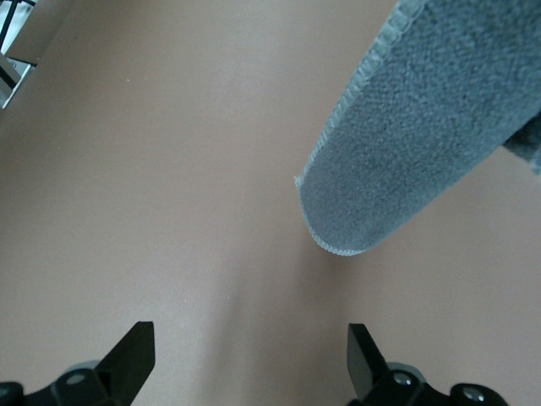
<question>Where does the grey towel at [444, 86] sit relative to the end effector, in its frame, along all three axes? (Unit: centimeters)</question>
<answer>Right by 8.3 centimeters, up by 11.5 centimeters, back by 1.6 centimeters.</answer>
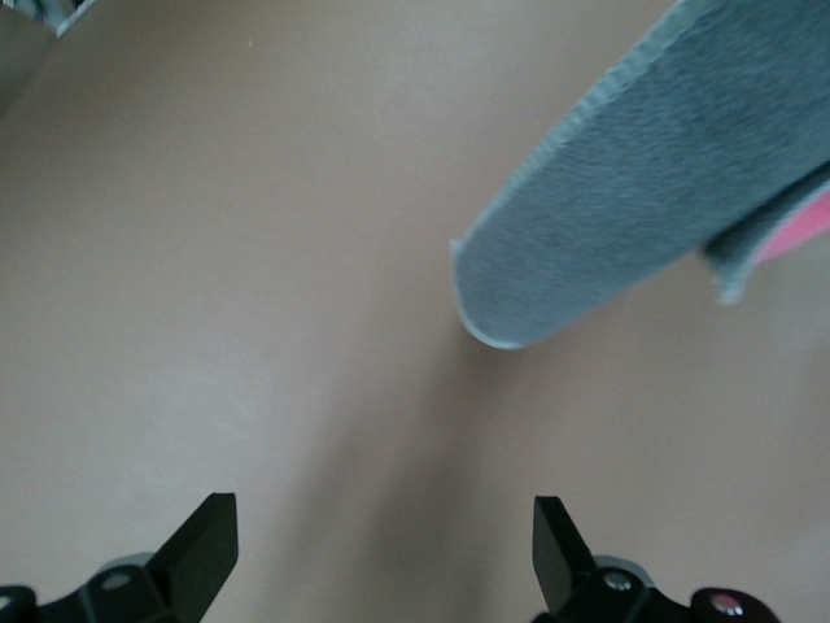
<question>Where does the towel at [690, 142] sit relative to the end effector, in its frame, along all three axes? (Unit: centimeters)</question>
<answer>Right by 9.2 centimeters, up by 11.6 centimeters, back by 0.4 centimeters.</answer>
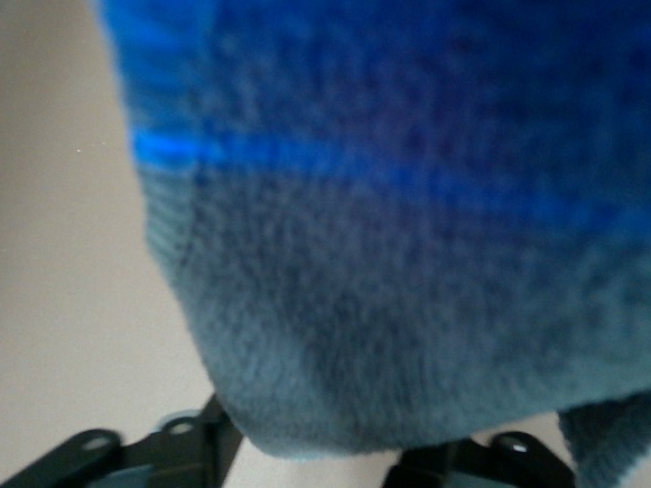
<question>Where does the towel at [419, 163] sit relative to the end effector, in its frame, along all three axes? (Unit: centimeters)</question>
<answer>Right by 2.5 centimeters, up by 8.1 centimeters, back by 7.3 centimeters.</answer>
